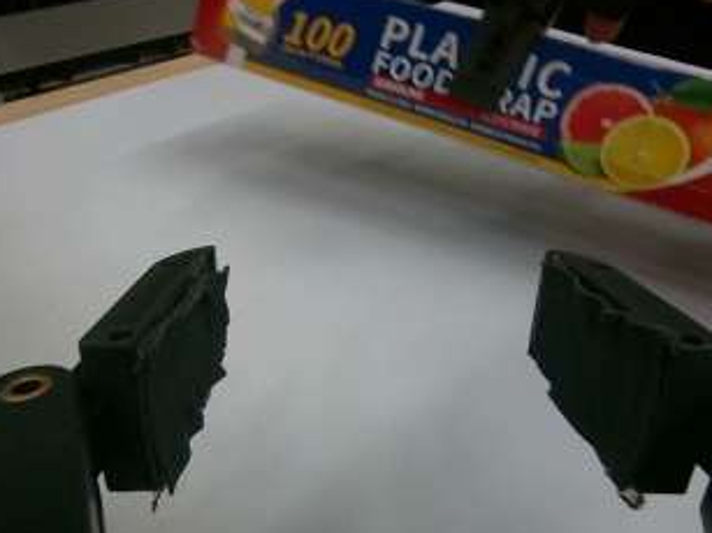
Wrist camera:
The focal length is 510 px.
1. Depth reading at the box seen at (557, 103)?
23.6 cm
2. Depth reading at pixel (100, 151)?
35.1 cm
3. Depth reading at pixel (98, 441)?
6.8 cm
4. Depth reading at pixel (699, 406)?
7.1 cm
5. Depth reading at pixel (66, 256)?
26.7 cm
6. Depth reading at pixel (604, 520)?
17.4 cm
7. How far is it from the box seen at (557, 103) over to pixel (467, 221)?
8.3 cm
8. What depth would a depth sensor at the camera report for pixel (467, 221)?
29.7 cm
